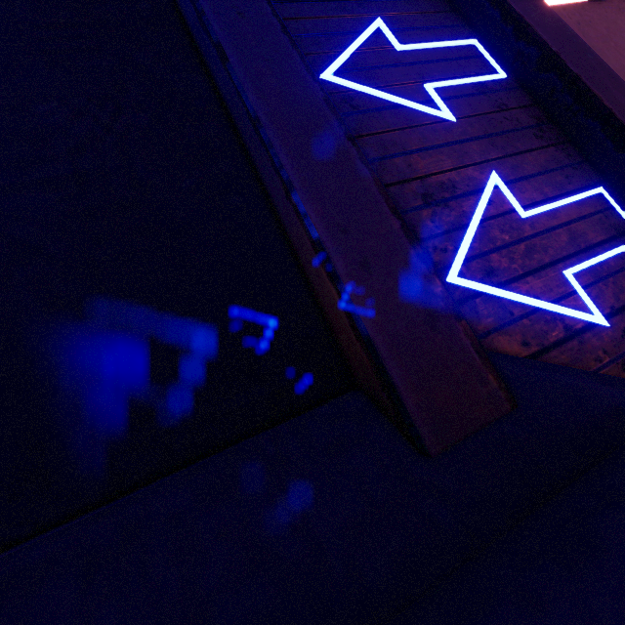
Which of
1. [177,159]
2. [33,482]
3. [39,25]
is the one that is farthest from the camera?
[39,25]

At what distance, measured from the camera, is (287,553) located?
79 cm

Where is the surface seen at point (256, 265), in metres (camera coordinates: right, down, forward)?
(-0.25, -0.21, 1.40)

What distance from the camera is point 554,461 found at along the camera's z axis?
90 centimetres

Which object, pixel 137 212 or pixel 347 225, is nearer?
pixel 347 225

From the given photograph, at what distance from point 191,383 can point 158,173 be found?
1.02 meters

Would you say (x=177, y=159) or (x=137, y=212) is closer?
(x=137, y=212)

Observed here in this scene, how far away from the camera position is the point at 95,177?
142cm

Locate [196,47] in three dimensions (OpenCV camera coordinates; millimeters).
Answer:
(-683, -1564, 1844)

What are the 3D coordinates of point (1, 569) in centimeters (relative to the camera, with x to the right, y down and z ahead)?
(-85, 70, 85)

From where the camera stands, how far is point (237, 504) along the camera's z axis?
0.92 metres

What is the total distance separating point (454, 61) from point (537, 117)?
2.30ft

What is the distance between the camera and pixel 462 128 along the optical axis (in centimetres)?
194

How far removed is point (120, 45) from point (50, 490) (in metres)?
2.21

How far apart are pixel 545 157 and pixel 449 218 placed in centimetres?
96

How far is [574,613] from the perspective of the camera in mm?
559

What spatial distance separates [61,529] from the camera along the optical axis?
926mm

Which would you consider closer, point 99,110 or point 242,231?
point 242,231

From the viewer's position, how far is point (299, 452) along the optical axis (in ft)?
3.40

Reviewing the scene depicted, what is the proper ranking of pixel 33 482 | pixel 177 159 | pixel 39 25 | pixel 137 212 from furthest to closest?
pixel 39 25 > pixel 177 159 > pixel 137 212 > pixel 33 482

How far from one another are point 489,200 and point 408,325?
1131 mm

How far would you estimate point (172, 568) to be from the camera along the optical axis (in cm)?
80

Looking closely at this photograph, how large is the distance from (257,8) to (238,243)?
1.30 metres
